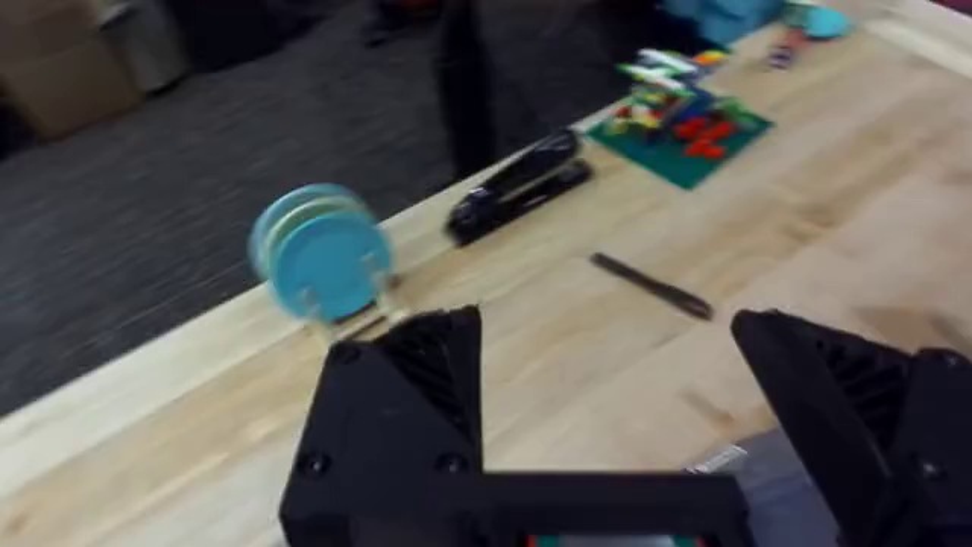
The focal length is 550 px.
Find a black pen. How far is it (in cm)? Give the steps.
Position in the image: (653, 284)
Opposite edges: (590, 254), (713, 315)
Size in the image = √((713 − 590)² + (315 − 254)²) = 137 px
Physical size ≈ 13.0 cm
Distance = focal length × physical size / size in the image = 550 × 13.0 / 137 = 52.2 cm
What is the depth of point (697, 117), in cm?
65.9
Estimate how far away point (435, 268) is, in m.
0.60
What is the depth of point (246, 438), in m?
0.50
